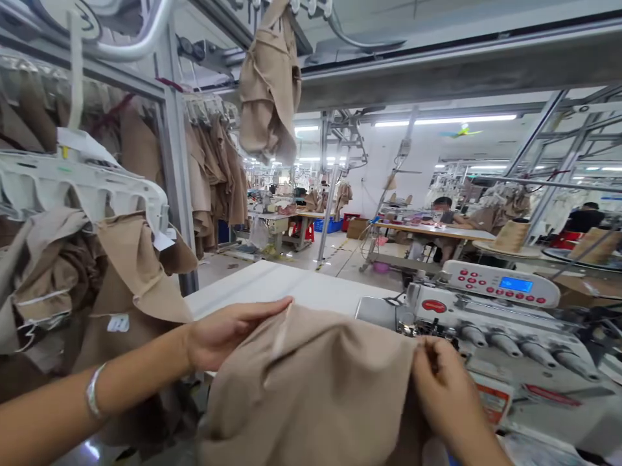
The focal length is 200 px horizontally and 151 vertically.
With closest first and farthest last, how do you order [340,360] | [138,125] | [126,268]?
[340,360] < [126,268] < [138,125]

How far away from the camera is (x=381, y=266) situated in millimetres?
2785

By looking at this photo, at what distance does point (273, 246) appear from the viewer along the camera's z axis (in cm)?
262.3

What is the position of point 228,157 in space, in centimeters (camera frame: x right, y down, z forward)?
(-37.6, -46.0, 89.3)

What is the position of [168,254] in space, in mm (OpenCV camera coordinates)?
(-268, 52, 364)

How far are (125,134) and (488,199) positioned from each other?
10.006 feet

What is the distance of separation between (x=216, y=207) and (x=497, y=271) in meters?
1.038

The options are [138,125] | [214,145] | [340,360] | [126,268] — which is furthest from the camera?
[214,145]

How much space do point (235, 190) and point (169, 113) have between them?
0.420m

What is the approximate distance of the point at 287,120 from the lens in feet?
1.946

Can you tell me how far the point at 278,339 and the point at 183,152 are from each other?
74.7 centimetres

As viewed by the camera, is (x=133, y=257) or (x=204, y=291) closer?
(x=133, y=257)

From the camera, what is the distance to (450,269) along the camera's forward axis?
39.7 cm

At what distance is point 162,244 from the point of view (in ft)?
1.001

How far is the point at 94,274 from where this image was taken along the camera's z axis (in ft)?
1.093

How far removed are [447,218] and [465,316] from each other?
2.499 metres

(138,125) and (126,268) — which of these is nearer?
(126,268)

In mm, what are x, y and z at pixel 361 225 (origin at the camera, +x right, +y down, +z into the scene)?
(996, -202, 4126)

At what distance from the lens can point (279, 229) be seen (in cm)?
232.0

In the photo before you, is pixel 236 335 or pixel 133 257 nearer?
pixel 236 335

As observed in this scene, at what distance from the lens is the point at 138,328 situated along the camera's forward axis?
29.3cm

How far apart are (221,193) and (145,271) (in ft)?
2.569

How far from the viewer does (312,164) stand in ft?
19.365
